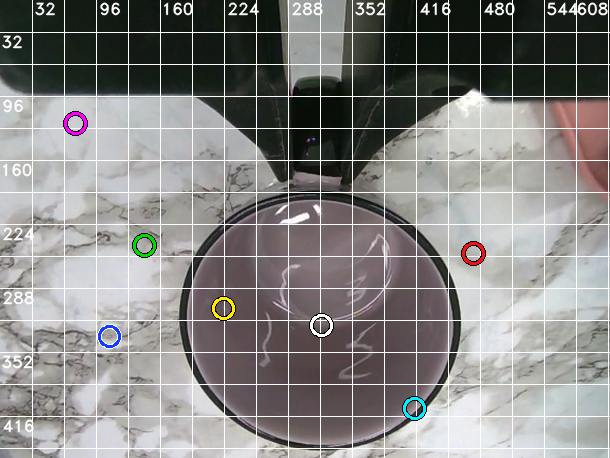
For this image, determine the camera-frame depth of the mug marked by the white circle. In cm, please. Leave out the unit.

18.3

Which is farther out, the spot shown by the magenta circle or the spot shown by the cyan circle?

spot shown by the magenta circle

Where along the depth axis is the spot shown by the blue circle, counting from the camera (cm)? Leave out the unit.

26.2

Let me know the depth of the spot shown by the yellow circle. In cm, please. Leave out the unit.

15.7

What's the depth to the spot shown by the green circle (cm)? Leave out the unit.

24.2

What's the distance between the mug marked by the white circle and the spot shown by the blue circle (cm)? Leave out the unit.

15.4

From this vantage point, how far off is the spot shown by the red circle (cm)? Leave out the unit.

21.7

